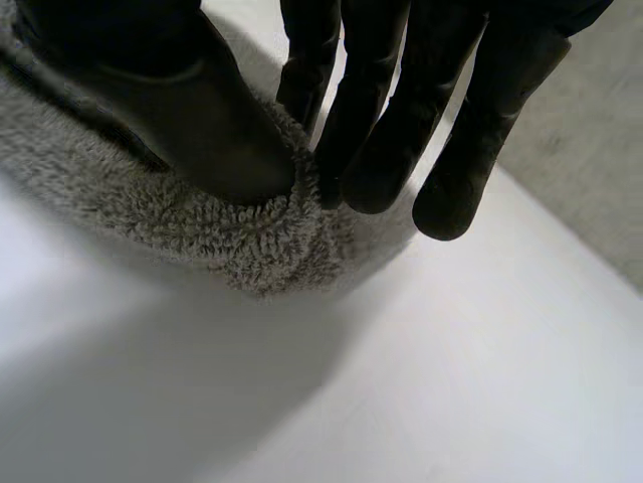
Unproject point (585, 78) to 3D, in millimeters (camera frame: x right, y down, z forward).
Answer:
(361, -215, 530)

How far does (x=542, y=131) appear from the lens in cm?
57.3

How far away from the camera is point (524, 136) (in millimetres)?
587

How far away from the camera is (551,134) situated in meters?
0.57

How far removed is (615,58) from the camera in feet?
1.66

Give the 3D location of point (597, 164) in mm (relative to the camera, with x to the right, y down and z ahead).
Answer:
(388, -102, 544)

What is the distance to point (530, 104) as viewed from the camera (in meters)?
0.57

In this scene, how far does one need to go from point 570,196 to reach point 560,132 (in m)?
0.09

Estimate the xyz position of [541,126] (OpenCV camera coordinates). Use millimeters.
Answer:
(325, -163, 572)

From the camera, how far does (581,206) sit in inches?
22.30

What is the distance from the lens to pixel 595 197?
1.818ft

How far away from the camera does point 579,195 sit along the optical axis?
56.5cm

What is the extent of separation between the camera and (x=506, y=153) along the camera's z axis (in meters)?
0.60
